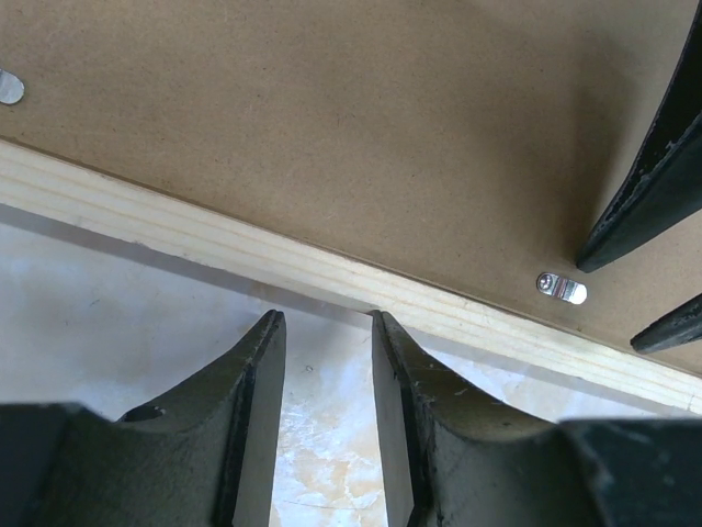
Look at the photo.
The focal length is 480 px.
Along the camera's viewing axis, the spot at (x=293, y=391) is 16.5 centimeters out.
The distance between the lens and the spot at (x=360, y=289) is 15.1 centimeters.
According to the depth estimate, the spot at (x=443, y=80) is 15.5 centimeters from the camera.
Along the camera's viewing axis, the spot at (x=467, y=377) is 18.7 centimeters out.
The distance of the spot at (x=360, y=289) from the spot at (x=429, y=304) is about 2.5 centimeters.
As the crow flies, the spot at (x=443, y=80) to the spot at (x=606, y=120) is 6.8 centimeters.
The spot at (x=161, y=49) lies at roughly 13.0 centimeters from the camera.
